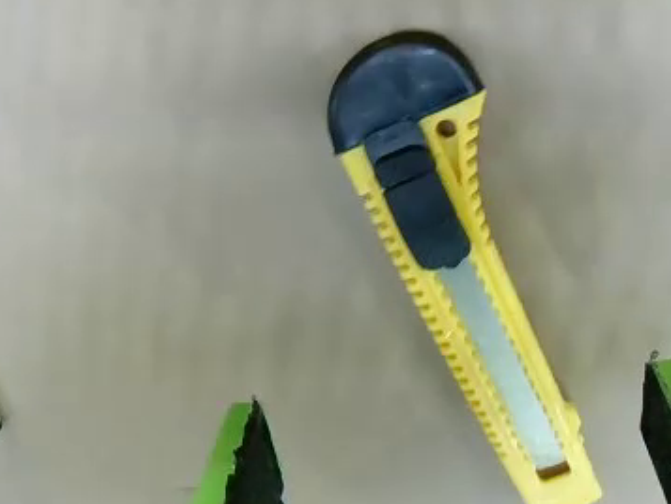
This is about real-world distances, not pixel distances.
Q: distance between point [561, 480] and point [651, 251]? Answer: Estimated: 73 mm.
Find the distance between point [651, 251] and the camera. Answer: 162 mm.
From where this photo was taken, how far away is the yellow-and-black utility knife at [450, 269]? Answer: 163 mm or so.
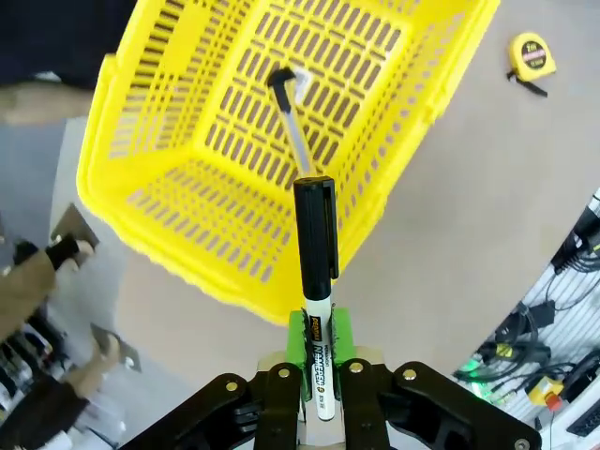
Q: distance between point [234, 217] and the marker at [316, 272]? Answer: Estimated: 252 mm.
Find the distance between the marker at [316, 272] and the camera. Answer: 130 mm.
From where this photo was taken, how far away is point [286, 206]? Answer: 437 mm or so.
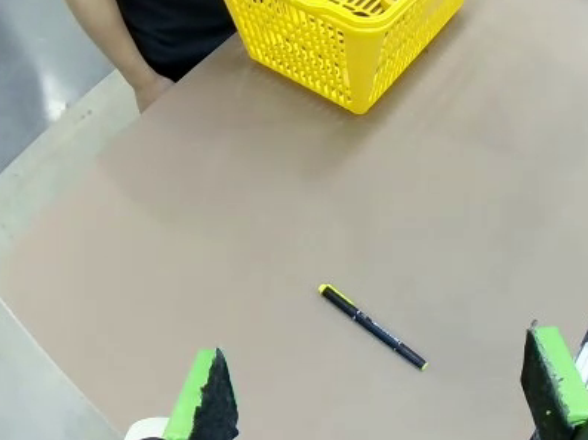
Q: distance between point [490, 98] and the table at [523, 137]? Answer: Estimated: 71 mm.
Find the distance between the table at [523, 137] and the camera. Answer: 622 mm.
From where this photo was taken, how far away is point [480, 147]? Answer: 619 mm or so.
